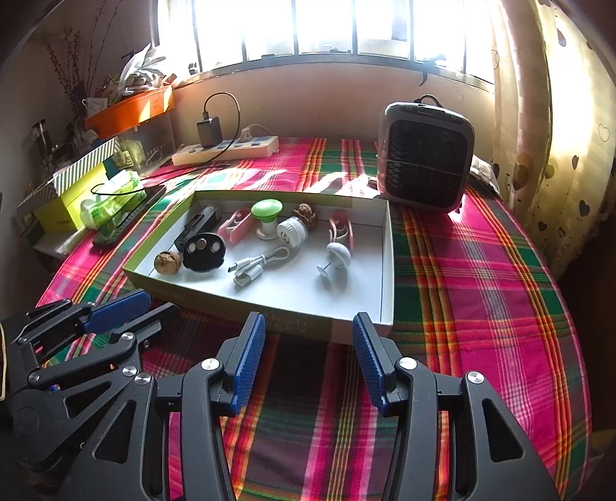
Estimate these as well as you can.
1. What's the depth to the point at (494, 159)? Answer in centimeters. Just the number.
35.8
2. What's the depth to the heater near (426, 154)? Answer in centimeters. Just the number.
22.2
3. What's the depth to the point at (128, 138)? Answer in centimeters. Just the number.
41.9
